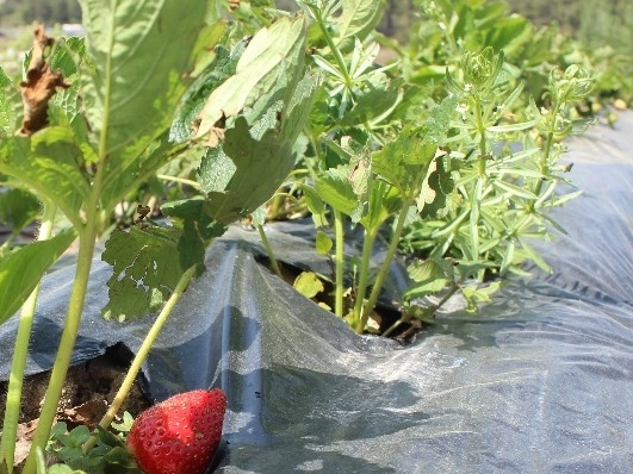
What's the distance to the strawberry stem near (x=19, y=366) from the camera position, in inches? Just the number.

15.2

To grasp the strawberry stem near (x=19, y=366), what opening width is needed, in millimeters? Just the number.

4

